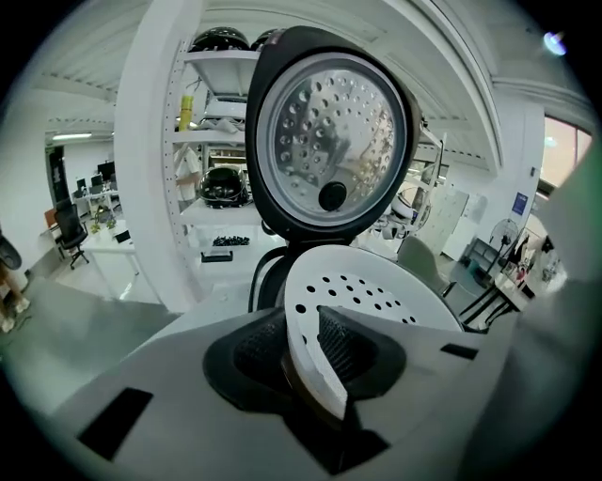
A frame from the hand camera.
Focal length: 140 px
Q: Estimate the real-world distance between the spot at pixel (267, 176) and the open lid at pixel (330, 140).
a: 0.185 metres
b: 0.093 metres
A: b
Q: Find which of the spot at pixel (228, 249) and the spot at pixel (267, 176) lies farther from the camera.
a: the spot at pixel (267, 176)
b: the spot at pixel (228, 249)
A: b
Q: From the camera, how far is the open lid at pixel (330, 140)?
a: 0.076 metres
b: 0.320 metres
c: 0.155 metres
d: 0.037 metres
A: c
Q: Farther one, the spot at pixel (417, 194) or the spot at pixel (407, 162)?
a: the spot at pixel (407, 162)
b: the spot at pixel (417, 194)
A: b
